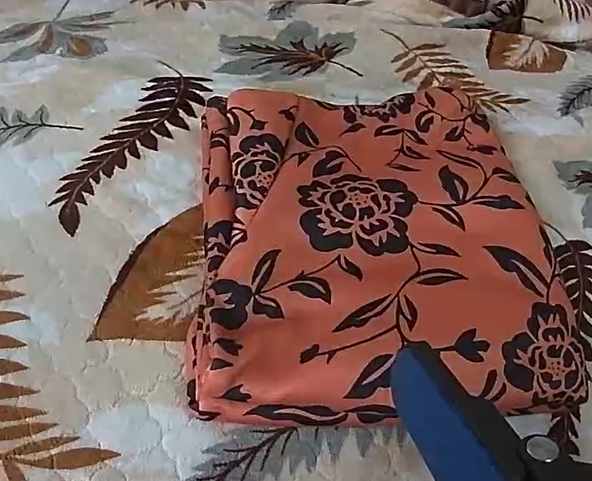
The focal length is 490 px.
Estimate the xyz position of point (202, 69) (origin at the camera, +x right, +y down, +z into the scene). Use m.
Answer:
(-0.090, -0.170, 0.462)

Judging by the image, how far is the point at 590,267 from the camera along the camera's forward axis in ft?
1.181

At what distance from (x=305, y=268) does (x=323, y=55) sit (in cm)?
32.2

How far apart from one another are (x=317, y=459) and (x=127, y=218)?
20.7 centimetres

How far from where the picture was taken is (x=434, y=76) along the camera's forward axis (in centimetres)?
50.8

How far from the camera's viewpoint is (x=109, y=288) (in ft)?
0.954

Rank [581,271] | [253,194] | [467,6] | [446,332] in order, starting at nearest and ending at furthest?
1. [446,332]
2. [253,194]
3. [581,271]
4. [467,6]

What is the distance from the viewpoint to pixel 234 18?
543 mm

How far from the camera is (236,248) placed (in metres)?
0.269

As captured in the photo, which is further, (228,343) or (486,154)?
(486,154)

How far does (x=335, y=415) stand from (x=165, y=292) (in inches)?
5.15

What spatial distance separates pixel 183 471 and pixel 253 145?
0.205 meters

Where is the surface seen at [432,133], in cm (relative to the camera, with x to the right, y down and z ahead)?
(11.4, -8.4, 38.3)

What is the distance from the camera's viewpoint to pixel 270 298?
0.253 metres

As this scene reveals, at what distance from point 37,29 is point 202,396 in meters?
0.484

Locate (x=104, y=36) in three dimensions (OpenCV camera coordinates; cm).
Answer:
(-20.7, -22.9, 48.3)

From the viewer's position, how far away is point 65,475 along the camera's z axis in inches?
8.21

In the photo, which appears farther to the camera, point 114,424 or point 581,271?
point 581,271

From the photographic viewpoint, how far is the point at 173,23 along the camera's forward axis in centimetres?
52.1

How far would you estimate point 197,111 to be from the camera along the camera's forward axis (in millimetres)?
419

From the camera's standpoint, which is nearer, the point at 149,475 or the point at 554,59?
the point at 149,475

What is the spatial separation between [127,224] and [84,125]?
0.130 meters

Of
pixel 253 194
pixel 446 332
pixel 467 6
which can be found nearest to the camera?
pixel 446 332
